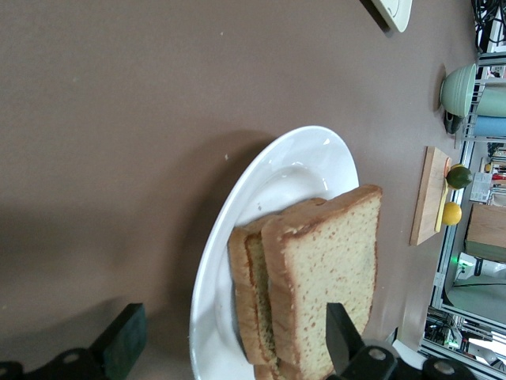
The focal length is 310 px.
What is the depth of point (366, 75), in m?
0.362
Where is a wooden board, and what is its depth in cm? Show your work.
Location: (432, 176)
Edges: (422, 241), (438, 150)
Apparent span = √((438 − 422)² + (241 − 150)²) = 92 px
Physical span ≈ 23.2 cm
Distance from the camera = focal length × physical span ÷ apparent span = 310 × 23.2 ÷ 92 = 78.2 cm
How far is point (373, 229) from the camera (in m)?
0.246
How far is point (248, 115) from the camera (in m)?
0.213
